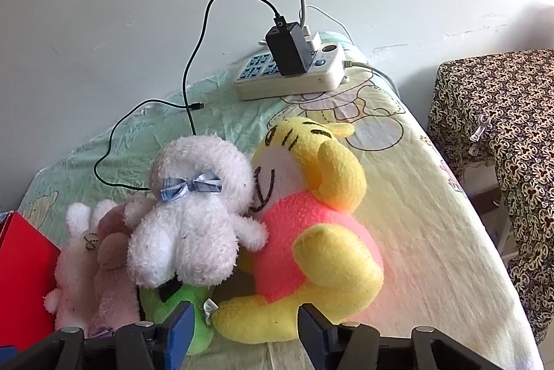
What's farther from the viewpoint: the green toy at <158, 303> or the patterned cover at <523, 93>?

the patterned cover

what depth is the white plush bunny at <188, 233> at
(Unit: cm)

around 20.0 cm

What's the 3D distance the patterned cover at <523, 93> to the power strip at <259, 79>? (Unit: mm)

around 492 mm

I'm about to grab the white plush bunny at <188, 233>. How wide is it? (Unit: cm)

around 8.9 cm

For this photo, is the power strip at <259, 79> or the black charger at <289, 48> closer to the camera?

the black charger

